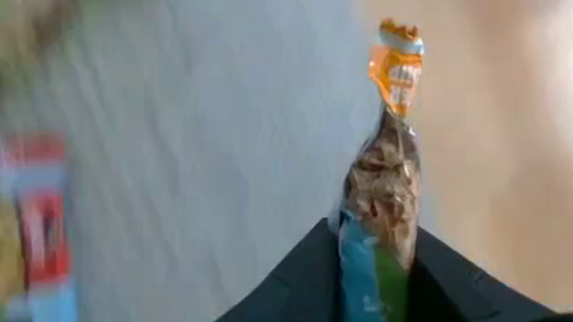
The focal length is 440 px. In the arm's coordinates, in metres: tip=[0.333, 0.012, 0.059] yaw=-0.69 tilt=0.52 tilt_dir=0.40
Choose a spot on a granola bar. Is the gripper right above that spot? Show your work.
Granola bar: at (384, 178)
Going straight down, the gripper lands at: (301, 223)
Gap right in the picture ≈ -0.008 m, ignoring height (the point only appears right of the landing spot because of the viewpoint)
Gap up in the picture ≈ 0.013 m
Picture right, in the arm's axes = (cos(yaw), sin(yaw)) = (cos(-0.69), sin(-0.69)) = (0.771, -0.637)
Picture up, in the arm's axes = (-sin(yaw), cos(yaw)) = (0.637, 0.771)
Move = gap right · picture right + gap up · picture up = -0.008 · (0.771, -0.637) + 0.013 · (0.637, 0.771) = (0.002, 0.015) m
Target = tip + move = (0.333, 0.012) + (0.002, 0.015) = (0.335, 0.027) m
Distance to move = √(0.002² + 0.015²) = 0.015 m
Lined up (within 0.02 m)? 0.015 < 0.02, so yes
